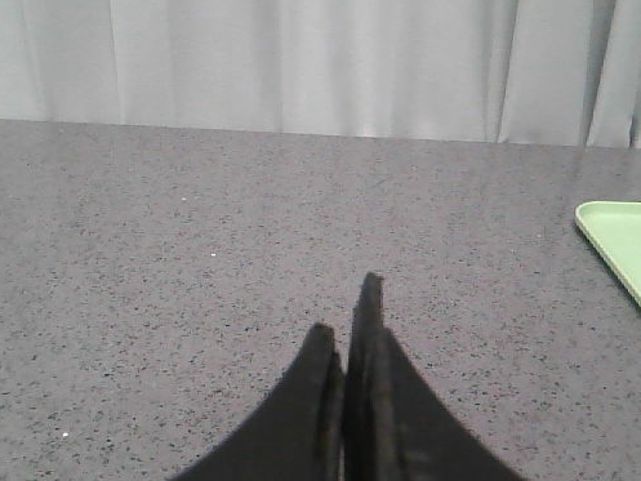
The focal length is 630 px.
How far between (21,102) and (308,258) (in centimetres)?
43.5

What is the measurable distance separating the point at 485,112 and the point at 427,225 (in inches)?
9.72

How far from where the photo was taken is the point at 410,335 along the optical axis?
0.426 m

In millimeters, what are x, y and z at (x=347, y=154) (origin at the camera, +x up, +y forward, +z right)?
(97, 706, 30)

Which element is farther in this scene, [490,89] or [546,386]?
[490,89]

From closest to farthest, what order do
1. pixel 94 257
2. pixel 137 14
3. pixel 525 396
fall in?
pixel 525 396
pixel 94 257
pixel 137 14

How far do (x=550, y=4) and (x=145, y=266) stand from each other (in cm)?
50.3

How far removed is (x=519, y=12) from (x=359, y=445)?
2.218 ft

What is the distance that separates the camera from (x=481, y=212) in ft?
1.940

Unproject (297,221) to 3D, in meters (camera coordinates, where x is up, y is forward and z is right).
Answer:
(0.017, 0.563, -0.021)

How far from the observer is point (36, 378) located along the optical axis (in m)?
0.385

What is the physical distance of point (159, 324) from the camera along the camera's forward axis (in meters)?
0.431

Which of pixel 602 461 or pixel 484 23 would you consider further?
pixel 484 23

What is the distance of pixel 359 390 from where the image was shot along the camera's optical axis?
10.8cm

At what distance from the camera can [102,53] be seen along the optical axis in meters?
0.708

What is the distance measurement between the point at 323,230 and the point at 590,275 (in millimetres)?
223

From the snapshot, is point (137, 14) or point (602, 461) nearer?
point (602, 461)

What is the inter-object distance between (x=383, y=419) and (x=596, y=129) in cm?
75.9

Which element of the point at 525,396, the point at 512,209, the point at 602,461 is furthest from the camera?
the point at 512,209

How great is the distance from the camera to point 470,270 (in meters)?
0.501

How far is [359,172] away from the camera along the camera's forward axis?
665 millimetres

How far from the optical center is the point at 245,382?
0.385m

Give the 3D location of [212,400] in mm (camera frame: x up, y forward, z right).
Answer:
(-92, 371, -62)
